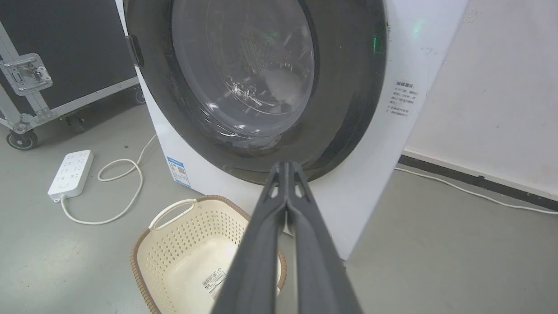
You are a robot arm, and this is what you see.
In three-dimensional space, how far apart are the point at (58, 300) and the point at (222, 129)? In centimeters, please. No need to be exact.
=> approximately 57 centimeters
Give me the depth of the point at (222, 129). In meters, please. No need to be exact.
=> approximately 0.48 meters
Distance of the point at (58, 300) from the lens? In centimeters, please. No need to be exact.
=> approximately 49 centimeters
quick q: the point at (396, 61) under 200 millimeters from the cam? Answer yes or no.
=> no
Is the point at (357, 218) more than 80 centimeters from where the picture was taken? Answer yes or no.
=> no
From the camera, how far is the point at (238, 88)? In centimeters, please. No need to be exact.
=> approximately 46 centimeters
